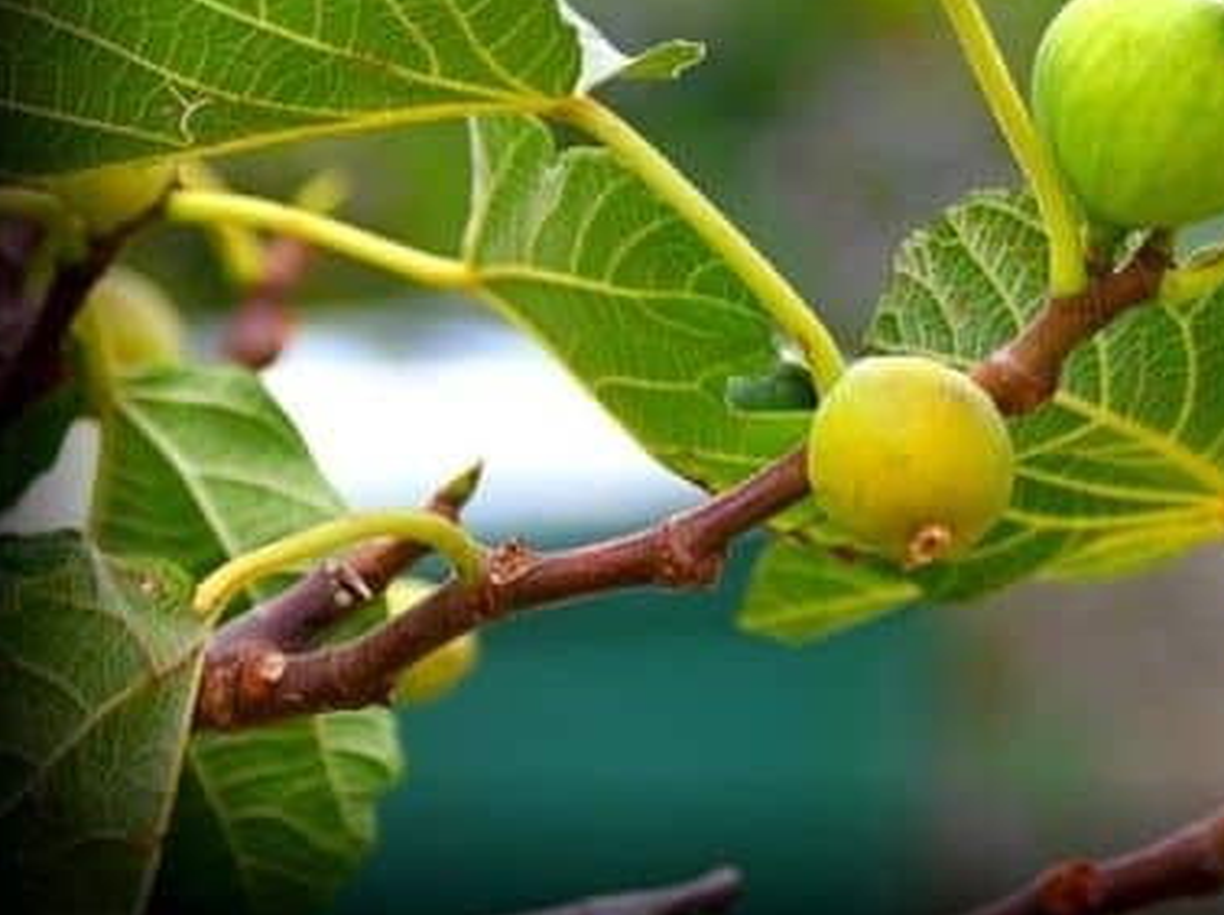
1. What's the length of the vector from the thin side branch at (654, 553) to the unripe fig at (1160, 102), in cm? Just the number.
10.1
